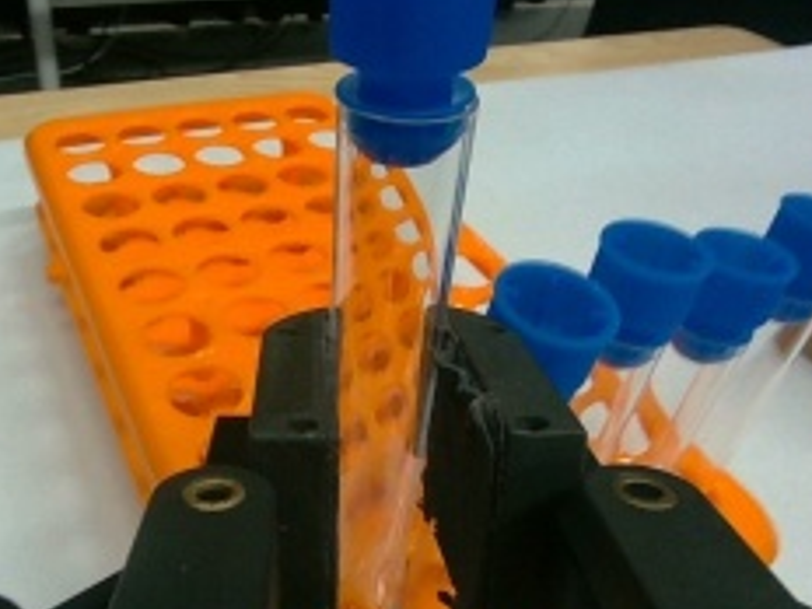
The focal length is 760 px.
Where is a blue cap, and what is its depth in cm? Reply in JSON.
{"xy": [554, 306], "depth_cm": 8.6}
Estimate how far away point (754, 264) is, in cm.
12.6
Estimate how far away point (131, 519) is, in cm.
21.2
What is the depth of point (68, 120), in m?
0.283
